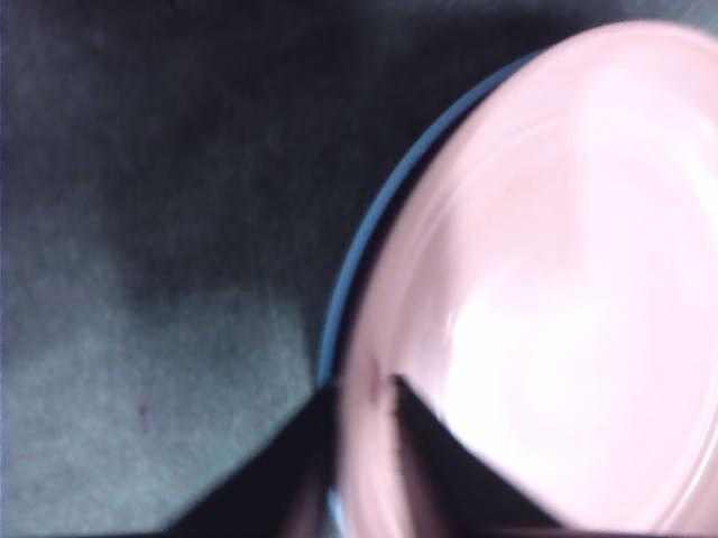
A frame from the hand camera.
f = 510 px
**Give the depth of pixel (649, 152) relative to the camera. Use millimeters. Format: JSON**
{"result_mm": 171}

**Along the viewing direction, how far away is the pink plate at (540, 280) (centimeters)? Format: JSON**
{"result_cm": 16.0}

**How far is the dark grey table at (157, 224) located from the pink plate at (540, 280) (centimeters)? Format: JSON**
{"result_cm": 11.4}

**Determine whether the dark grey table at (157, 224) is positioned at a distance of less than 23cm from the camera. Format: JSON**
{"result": true}

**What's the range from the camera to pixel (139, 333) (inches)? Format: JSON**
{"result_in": 5.5}

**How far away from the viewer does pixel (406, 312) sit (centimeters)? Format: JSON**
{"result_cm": 14.6}

